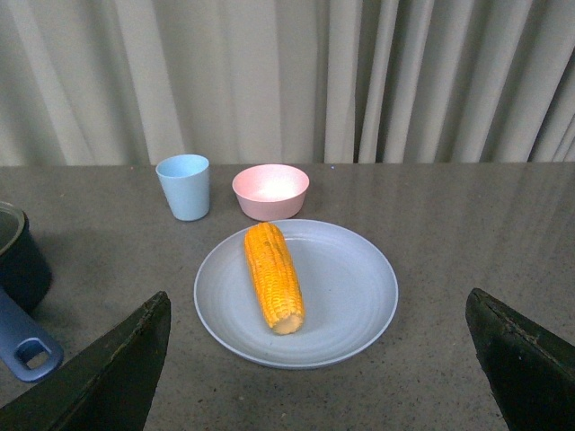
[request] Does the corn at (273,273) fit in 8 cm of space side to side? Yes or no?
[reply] Yes
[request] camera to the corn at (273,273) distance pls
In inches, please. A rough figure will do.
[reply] I'd say 15 in.
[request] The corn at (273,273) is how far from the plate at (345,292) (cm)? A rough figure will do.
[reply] The distance is about 9 cm.
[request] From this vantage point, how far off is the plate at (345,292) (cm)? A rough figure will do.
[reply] It's 41 cm away.
